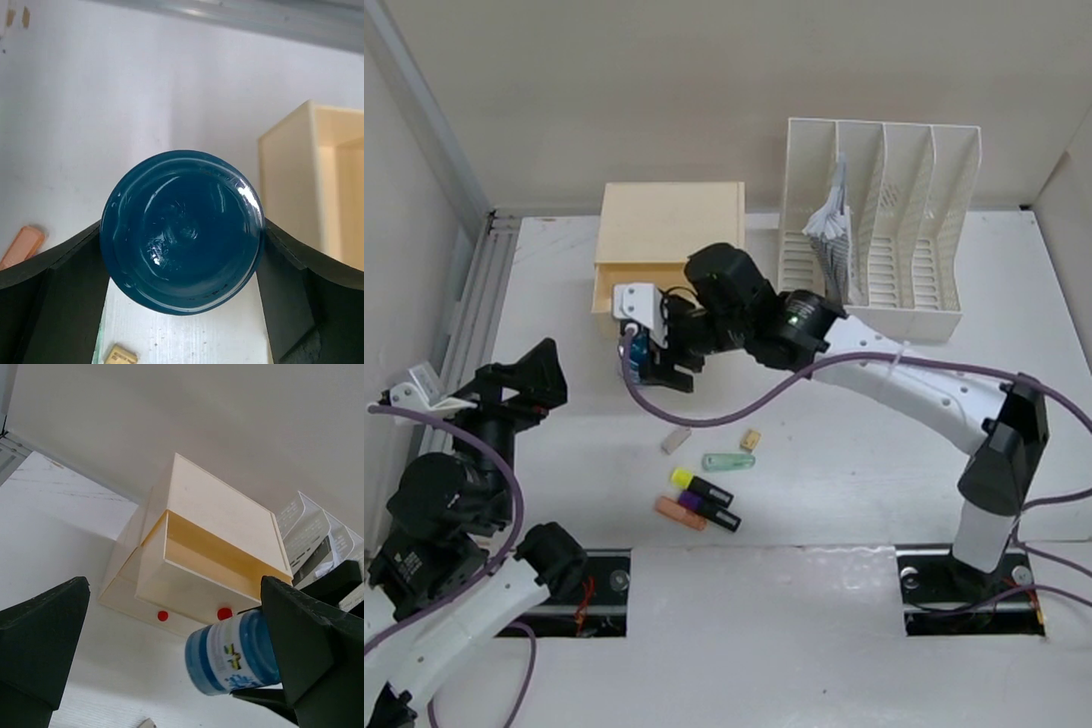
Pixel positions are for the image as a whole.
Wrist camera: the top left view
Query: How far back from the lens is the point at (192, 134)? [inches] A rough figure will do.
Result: The point at (192, 134) sits about 17 in away.
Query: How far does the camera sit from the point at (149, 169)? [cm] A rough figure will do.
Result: Depth: 11 cm.
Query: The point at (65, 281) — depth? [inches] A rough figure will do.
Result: Maybe 4 in.
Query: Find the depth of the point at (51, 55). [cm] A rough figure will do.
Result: Looks like 40 cm.
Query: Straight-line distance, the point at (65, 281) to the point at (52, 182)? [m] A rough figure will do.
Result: Just about 0.31 m.
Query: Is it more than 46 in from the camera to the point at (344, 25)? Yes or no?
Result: No.
